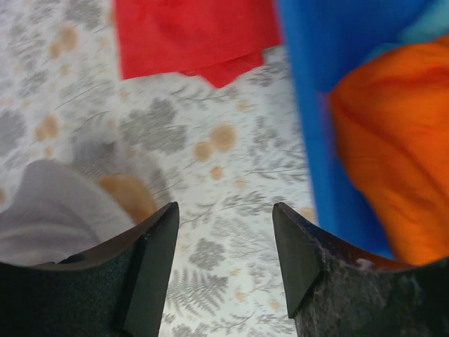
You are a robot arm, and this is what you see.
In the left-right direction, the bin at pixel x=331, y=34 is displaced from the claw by 0.117 m to the right.
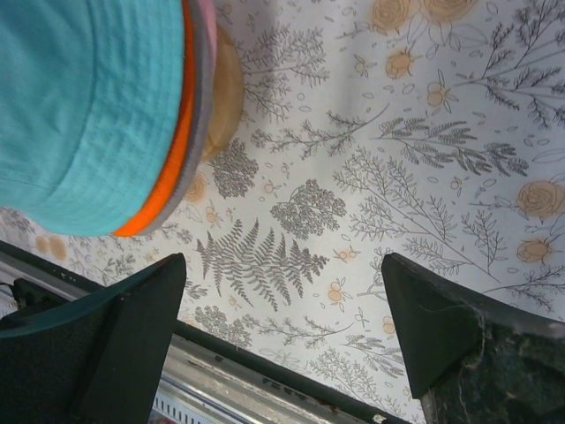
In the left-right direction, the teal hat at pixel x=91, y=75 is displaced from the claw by 0.104 m to the left.
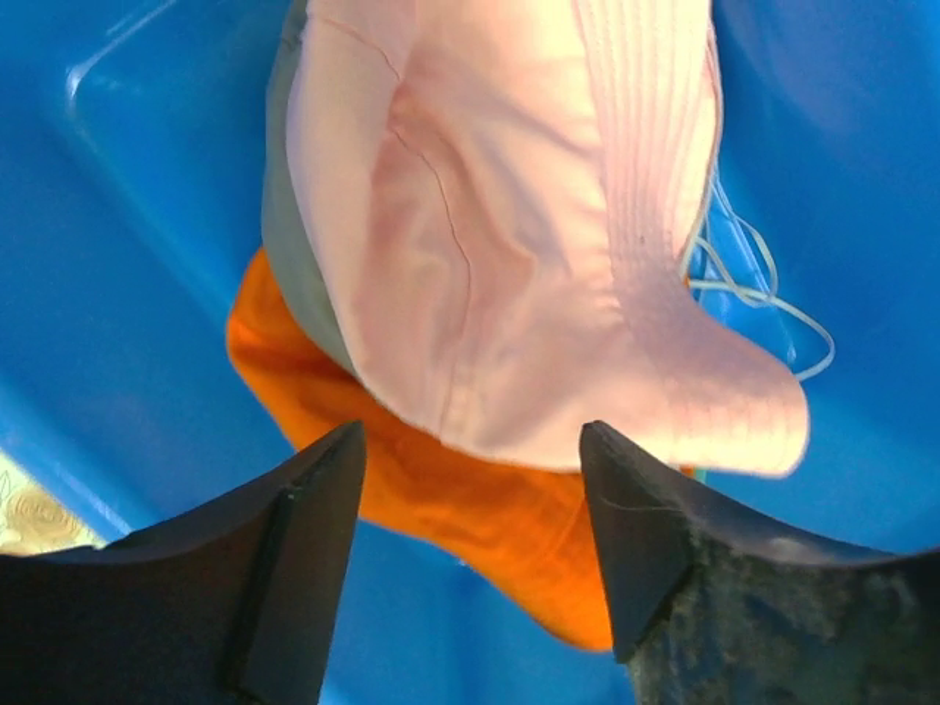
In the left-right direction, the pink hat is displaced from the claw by 0.009 m to the right.
